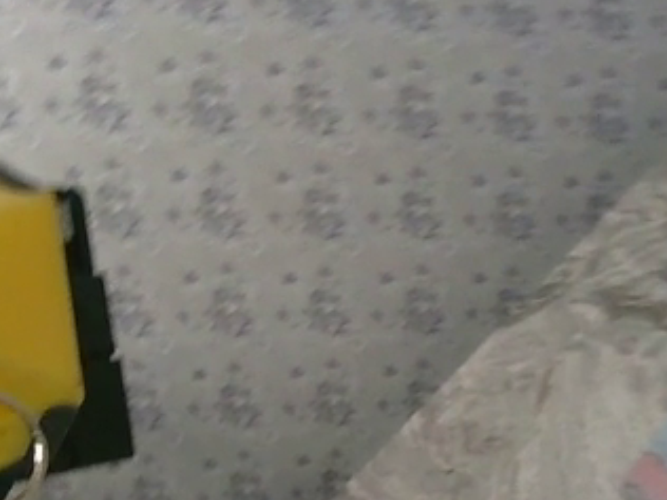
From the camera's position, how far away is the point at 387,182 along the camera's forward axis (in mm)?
727

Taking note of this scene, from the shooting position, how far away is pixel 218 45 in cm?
67.8

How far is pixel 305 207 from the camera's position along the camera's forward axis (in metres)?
0.714

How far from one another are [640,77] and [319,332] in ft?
1.174

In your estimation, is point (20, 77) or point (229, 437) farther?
point (229, 437)

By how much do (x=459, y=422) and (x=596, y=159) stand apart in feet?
0.933

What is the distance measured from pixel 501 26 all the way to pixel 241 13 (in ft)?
0.719

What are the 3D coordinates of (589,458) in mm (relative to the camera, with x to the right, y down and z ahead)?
(154, 126, 501)

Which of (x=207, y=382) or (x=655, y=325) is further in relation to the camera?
(x=207, y=382)

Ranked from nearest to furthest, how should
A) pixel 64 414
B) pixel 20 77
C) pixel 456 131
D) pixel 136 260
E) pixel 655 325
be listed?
1. pixel 64 414
2. pixel 655 325
3. pixel 20 77
4. pixel 136 260
5. pixel 456 131

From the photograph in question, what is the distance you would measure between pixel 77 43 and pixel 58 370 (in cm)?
58.7

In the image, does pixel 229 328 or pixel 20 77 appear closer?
pixel 20 77

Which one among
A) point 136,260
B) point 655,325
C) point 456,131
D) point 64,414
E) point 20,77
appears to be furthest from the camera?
point 456,131

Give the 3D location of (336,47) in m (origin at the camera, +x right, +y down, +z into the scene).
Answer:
(0.001, -0.164, 0.700)

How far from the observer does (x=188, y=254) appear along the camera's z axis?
697 mm

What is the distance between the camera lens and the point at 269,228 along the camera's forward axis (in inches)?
27.96

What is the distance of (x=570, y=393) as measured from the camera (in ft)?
1.836

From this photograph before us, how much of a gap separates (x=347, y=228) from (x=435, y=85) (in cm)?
14.1

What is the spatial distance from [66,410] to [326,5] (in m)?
0.613

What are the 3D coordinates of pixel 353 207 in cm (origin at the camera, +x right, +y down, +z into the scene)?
(1.6, -3.5, 72.4)

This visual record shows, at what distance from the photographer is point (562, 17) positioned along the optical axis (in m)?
0.739

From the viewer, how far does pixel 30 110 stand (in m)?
0.650

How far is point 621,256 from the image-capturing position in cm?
63.7
